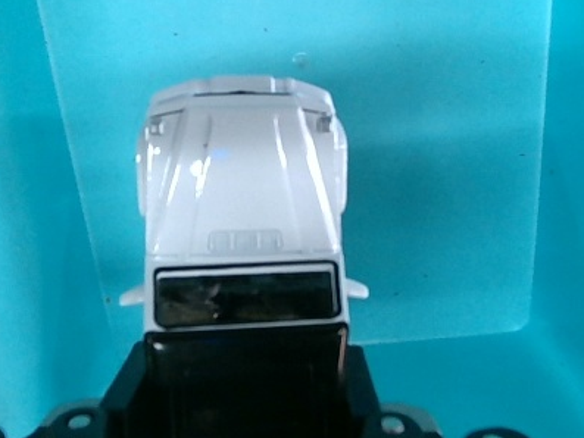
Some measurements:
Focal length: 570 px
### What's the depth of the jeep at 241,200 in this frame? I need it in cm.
about 13.0 centimeters

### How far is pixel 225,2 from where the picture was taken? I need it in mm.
about 233 millimeters

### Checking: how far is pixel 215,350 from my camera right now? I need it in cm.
about 12.3 centimeters

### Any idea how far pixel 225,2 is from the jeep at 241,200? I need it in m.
about 0.136 meters

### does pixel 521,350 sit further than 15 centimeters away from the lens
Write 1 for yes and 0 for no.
1

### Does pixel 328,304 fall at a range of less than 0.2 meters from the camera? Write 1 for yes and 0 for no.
1

